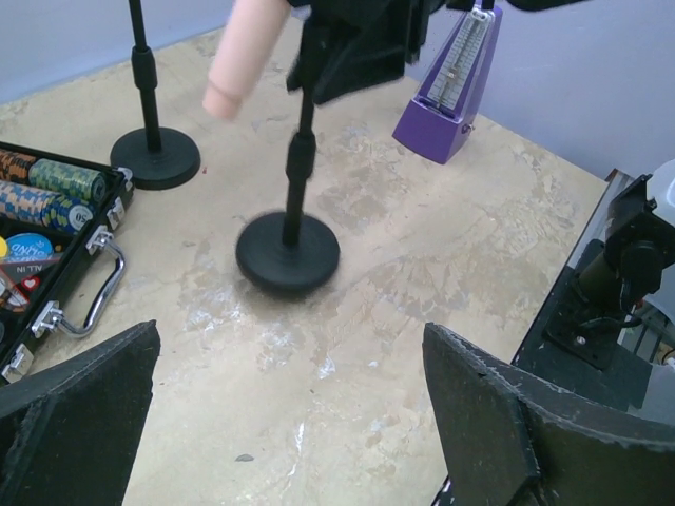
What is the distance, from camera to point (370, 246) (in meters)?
0.55

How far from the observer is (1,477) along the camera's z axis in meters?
0.07

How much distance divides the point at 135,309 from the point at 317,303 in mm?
183

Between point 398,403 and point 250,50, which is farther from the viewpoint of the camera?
point 398,403

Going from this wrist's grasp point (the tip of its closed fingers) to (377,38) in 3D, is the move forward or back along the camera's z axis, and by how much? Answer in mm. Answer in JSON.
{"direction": "forward", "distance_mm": 156}

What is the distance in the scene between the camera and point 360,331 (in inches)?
18.48

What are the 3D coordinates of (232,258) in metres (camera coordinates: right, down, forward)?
(-0.116, 0.006, 0.496)

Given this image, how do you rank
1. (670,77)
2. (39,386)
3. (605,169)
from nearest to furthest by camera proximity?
(39,386), (670,77), (605,169)

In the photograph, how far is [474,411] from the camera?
103mm

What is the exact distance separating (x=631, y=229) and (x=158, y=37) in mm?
766

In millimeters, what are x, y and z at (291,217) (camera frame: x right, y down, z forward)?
(-43, -32, 416)

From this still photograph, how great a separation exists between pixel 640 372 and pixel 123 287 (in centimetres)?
54.9

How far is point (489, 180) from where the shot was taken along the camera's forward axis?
2.225 feet

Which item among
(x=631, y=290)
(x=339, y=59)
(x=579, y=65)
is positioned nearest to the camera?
(x=339, y=59)

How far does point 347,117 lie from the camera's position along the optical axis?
0.71 meters

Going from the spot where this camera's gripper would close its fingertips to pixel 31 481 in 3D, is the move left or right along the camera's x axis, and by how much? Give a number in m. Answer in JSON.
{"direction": "left", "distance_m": 0.039}

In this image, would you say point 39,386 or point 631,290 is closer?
point 39,386

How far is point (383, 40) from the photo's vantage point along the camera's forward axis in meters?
0.31

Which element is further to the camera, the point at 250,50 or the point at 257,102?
the point at 257,102

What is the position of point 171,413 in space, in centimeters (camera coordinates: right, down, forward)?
(-14.3, 13.8, 37.9)

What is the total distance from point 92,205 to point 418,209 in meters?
0.40

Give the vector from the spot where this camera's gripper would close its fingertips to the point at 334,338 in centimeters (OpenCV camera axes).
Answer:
(1.2, 6.1, 31.1)

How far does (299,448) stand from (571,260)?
42.7 centimetres

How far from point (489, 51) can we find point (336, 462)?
538 mm

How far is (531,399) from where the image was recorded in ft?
0.28

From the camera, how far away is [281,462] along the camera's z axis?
0.37m

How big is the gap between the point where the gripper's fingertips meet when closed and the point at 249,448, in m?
0.27
